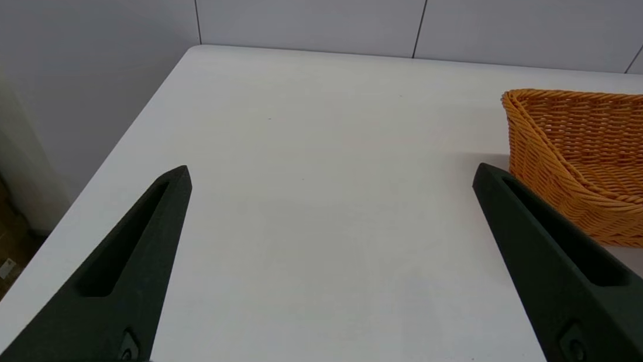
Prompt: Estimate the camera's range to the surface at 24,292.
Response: 284 millimeters.

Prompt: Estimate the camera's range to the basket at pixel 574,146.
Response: 471 millimeters.

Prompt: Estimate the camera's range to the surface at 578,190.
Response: 313 millimeters.

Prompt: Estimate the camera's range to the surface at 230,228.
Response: 359 millimeters.

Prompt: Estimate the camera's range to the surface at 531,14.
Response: 673 millimeters.

